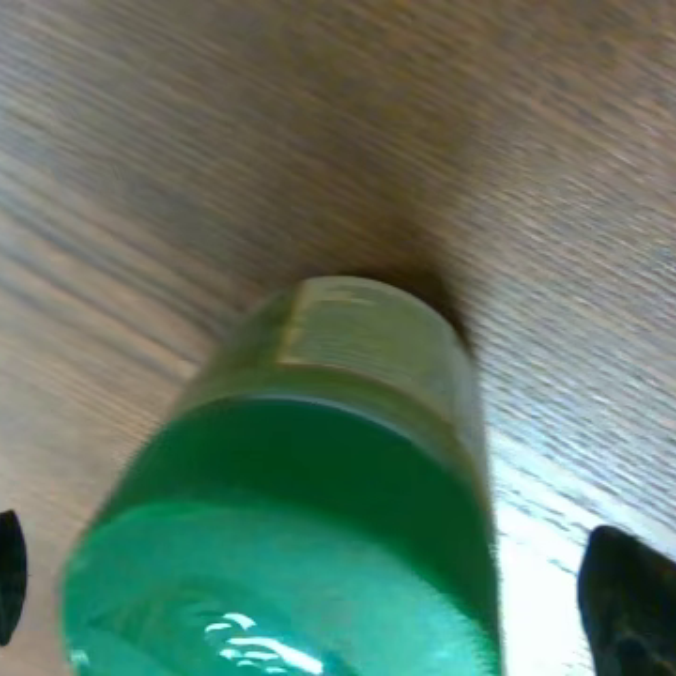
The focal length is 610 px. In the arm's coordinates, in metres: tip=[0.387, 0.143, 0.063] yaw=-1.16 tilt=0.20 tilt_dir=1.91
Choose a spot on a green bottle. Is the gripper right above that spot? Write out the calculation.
Green bottle: pixel (284, 553)
Spot straight below the gripper: (284, 559)
Gap right in the picture ≈ 0.004 m
Gap up in the picture ≈ 0.016 m
Picture right, in the arm's axes = (cos(yaw), sin(yaw)) = (cos(-1.16), sin(-1.16)) = (0.399, -0.917)
Picture up, in the arm's axes = (-sin(yaw), cos(yaw)) = (0.917, 0.399)
Move = gap right × picture right + gap up × picture up = 0.004 × (0.399, -0.917) + 0.016 × (0.917, 0.399) = (0.016, 0.003) m
New position = tip + move = (0.387, 0.143) + (0.016, 0.003) = (0.403, 0.146) m
Distance to move = √(0.016² + 0.003²) = 0.016 m
Lined up (within 0.02 m)? 0.016 < 0.02, so yes
